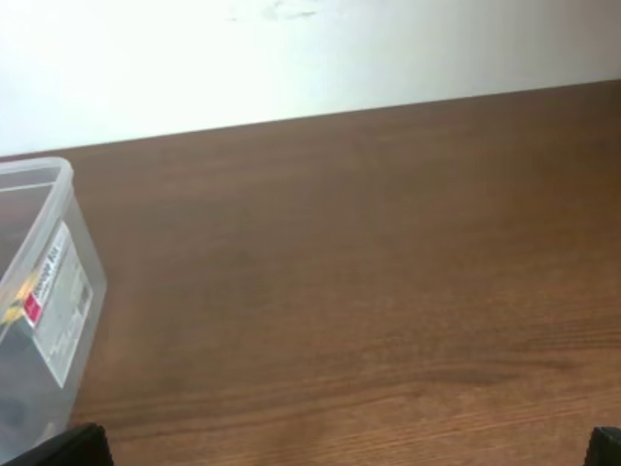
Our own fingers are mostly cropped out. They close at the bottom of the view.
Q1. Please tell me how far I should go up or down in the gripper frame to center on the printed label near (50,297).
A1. 51 millimetres down

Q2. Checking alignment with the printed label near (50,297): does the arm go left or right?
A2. Left

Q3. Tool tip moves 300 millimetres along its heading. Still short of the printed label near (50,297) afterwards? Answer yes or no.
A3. No

